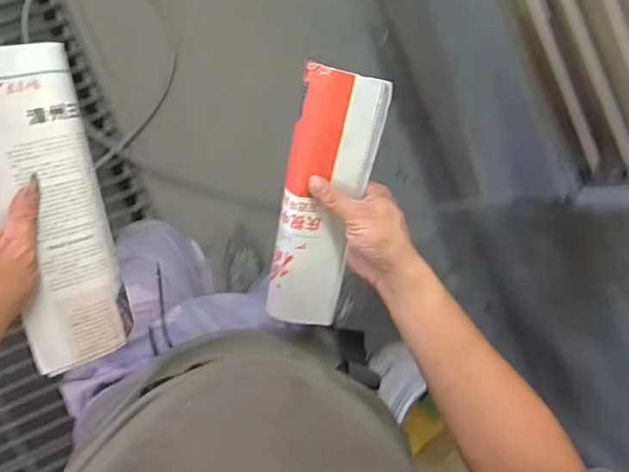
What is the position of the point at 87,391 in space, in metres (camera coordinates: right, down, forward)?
(-0.254, 0.171, 0.604)

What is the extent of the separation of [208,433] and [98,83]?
1.187 m

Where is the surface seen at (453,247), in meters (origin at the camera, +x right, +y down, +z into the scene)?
(0.404, 0.027, 1.501)

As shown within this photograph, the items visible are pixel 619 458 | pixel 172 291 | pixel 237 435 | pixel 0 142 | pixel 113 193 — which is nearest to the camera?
pixel 237 435

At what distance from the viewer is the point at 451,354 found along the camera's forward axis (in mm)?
483

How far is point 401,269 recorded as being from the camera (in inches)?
19.56

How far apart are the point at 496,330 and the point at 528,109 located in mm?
842

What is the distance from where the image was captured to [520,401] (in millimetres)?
465

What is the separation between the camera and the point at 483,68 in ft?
3.223

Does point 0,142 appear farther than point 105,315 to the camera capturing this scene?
No

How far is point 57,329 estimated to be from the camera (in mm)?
463

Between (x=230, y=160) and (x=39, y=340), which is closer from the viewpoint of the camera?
(x=39, y=340)

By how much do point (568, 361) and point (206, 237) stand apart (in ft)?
3.220

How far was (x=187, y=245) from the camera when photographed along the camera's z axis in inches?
34.79

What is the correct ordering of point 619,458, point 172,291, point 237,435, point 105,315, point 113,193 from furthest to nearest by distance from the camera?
point 113,193, point 619,458, point 172,291, point 105,315, point 237,435

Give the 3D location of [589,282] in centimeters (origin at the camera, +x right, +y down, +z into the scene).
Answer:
(60.5, 9.8, 113.8)

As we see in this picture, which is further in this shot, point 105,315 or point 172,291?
point 172,291

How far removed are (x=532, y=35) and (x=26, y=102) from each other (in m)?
0.743

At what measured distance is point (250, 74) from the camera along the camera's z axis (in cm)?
139.0

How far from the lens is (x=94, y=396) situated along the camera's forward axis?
604mm

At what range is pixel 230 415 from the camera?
38.8 cm

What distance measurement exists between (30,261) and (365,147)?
302 millimetres

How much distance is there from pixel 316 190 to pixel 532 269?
1.010 meters
